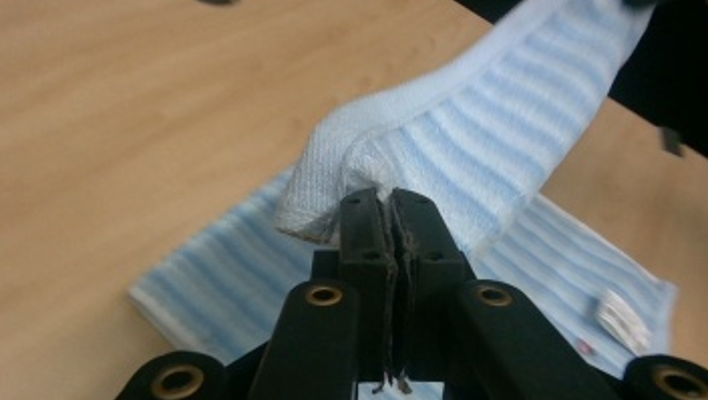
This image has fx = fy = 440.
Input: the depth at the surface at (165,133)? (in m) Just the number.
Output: 0.285
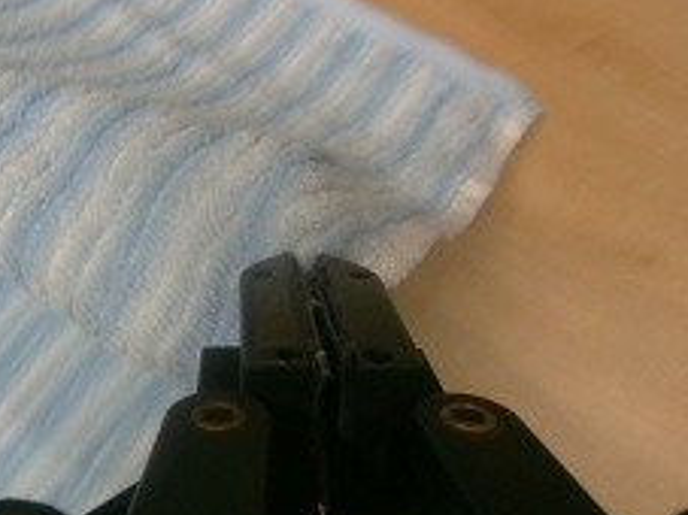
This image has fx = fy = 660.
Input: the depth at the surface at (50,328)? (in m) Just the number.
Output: 0.178
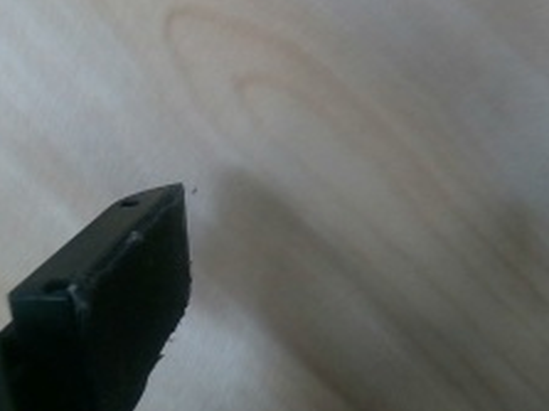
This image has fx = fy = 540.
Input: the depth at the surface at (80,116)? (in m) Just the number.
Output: 0.123
